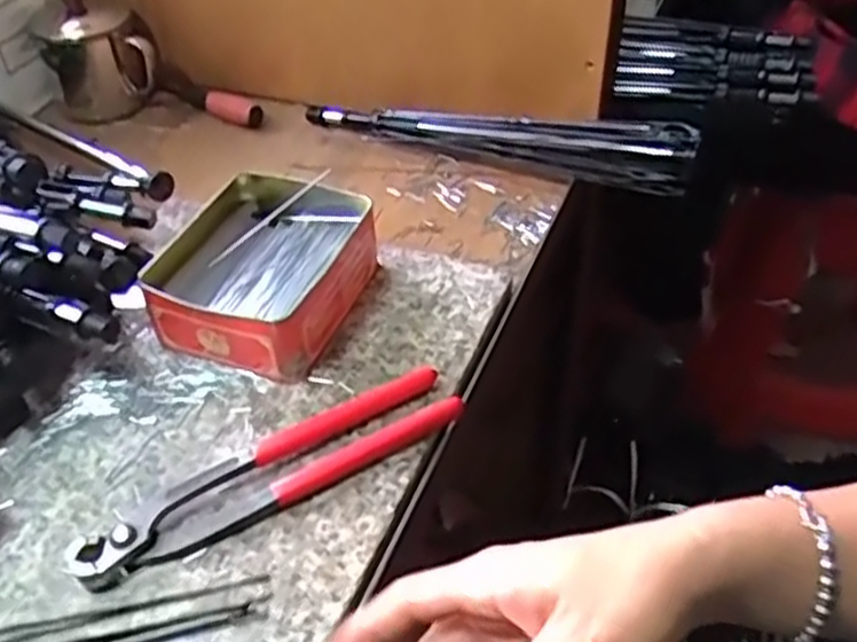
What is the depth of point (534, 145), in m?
0.619
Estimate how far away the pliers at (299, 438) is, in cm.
41.8
